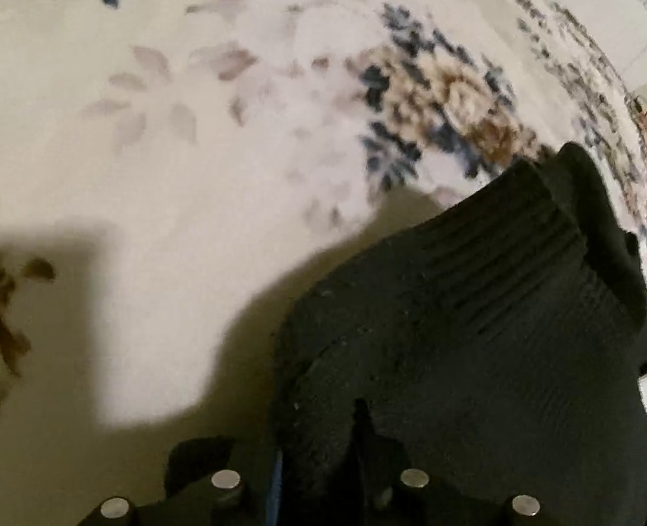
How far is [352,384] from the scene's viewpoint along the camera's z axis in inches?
4.26

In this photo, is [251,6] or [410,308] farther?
[251,6]

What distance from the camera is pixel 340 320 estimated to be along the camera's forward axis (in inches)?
4.51

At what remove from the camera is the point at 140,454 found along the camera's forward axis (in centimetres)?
10.5

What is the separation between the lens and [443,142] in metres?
0.207

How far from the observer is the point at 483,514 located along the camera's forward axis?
0.061 m

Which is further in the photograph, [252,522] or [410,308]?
[410,308]

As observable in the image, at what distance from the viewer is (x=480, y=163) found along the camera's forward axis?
0.719 ft

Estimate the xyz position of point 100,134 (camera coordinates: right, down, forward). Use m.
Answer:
(-0.091, -0.057, 0.125)

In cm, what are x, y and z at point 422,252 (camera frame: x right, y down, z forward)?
(3.7, -0.4, 13.2)

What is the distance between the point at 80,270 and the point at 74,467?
7.3 cm

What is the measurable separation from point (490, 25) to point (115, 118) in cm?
39.6

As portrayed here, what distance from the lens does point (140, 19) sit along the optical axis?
5.66 inches

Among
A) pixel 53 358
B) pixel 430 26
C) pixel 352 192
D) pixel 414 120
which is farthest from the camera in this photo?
pixel 430 26

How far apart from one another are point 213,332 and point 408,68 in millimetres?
202

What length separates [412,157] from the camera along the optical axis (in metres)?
0.192

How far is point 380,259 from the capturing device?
0.129 meters

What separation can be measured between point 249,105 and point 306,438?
142 millimetres

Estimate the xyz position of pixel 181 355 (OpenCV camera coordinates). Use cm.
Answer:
(-5.1, 3.2, 12.0)

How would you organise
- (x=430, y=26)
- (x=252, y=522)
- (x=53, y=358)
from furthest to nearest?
(x=430, y=26) > (x=53, y=358) > (x=252, y=522)

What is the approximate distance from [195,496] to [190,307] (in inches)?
2.92

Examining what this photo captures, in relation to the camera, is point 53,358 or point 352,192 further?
point 352,192

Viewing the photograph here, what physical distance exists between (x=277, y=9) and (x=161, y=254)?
16.5 cm
